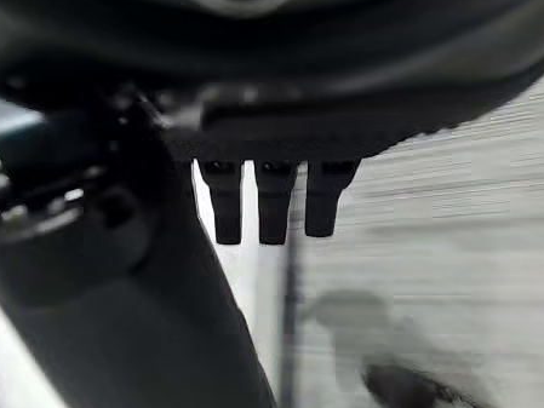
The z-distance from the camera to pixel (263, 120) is 6.4 cm.
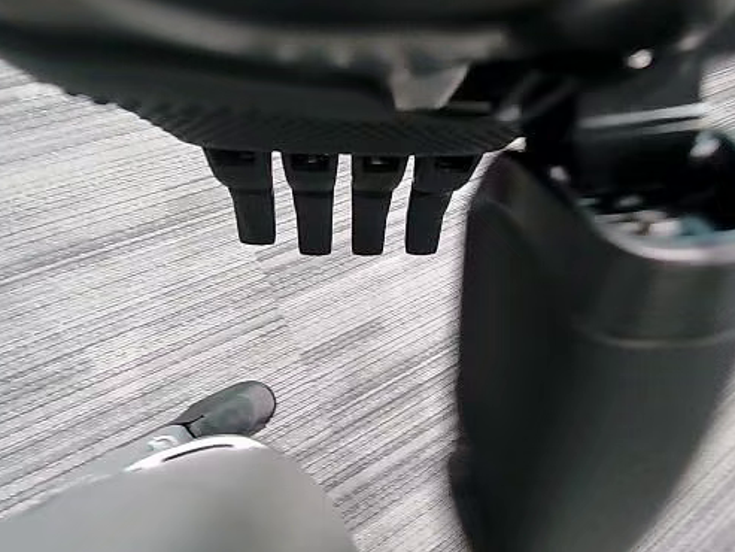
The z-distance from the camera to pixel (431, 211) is 14.6 cm.
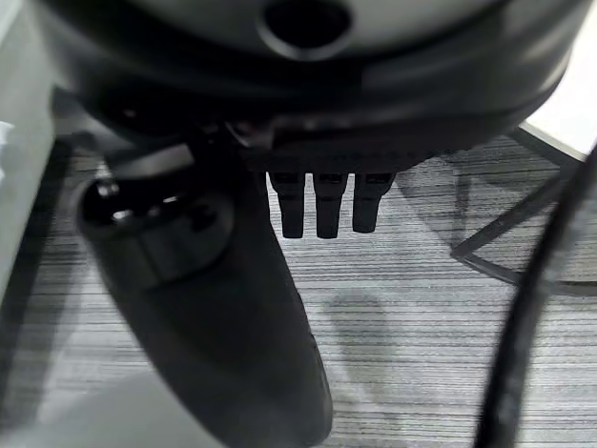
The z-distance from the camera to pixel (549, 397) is 47.6 cm.
